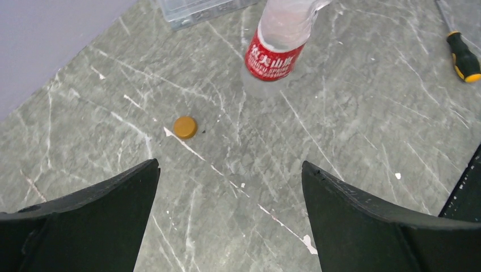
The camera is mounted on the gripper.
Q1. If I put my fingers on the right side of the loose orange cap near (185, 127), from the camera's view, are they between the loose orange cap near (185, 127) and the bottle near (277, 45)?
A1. yes

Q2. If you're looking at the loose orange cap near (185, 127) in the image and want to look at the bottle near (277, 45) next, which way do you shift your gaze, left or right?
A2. right

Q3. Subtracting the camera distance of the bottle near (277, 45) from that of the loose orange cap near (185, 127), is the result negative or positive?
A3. positive

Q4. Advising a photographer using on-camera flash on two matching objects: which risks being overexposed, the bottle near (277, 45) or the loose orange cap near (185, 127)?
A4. the bottle

